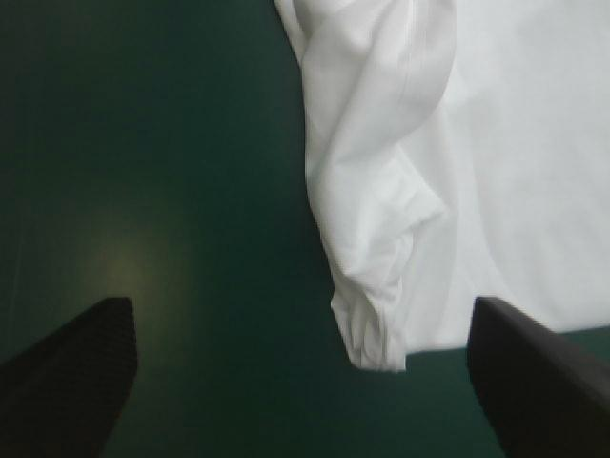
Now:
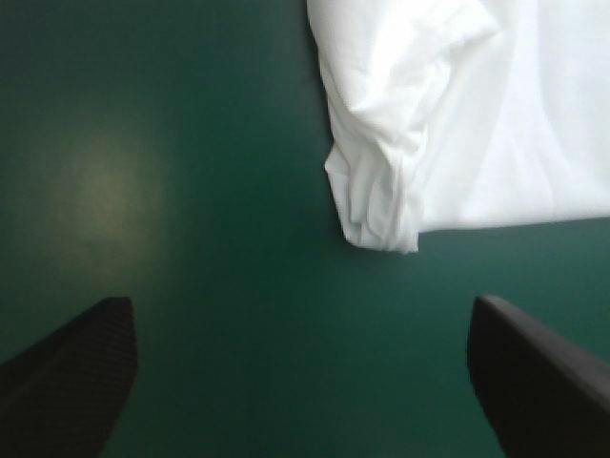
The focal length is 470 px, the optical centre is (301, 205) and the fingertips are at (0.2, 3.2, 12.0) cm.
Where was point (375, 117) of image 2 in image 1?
[361, 279]
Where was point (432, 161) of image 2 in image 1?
[408, 304]
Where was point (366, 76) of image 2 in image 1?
[353, 250]
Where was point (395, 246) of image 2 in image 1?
[387, 368]
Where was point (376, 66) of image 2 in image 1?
[359, 243]
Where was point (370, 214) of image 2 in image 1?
[366, 345]
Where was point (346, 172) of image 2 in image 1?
[346, 309]
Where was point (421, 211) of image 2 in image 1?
[404, 341]
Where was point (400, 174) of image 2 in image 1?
[384, 317]
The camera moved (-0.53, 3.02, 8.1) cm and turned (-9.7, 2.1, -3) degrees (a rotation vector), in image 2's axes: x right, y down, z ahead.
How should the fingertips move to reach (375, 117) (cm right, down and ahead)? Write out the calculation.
Same point in image 1: (361, 279)
Lens distortion: small
Corrected for the turn = (361, 279) rotated by (9.7, -2.1, 3) degrees = (341, 201)
Shift in y = 201 - 117 = 84 px
Pixels from centre = 201 - 205 = -4 px
Depth = (focal length * move down - pixels from centre * move ahead) / shift = (470 * 3.02 - (-4) * 8.1) / 84 = (1419.4 - (-32.4)) / 84 = 1451.8 / 84 = 17.3 cm
Right of the camera = (x - centre x) * depth / focal length = (375 - 301) * 17.3 / 470 = 2.7 cm
Down from the camera = (y - centre y) * depth / focal length = (117 - 205) * 17.3 / 470 = -3.2 cm
From the fingertips = (right, down, depth) - fingertips = (2.7, -3.2, 17.3) - (0.2, 3.2, 12.0) = (2.5, -6.4, 5.3) cm
Between the fingers? no
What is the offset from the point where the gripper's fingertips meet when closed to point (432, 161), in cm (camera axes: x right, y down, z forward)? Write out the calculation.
Same point in image 1: (408, 304)
Lens distortion: small
Corrected for the turn = (408, 304) rotated by (9.7, -2.1, 3) degrees = (385, 227)
Shift in y = 227 - 161 = 66 px
Pixels from centre = 227 - 205 = 22 px
Depth = (focal length * move down - pixels from centre * move ahead) / shift = (470 * 3.02 - 22 * 8.1) / 66 = (1419.4 - 178.2) / 66 = 1241.2 / 66 = 18.8 cm
Right of the camera = (x - centre x) * depth / focal length = (432 - 301) * 18.8 / 470 = 5.2 cm
Down from the camera = (y - centre y) * depth / focal length = (161 - 205) * 18.8 / 470 = -1.8 cm
From the fingertips = (right, down, depth) - fingertips = (5.2, -1.8, 18.8) - (0.2, 3.2, 12.0) = (5.0, -5.0, 6.8) cm
Between the fingers? no
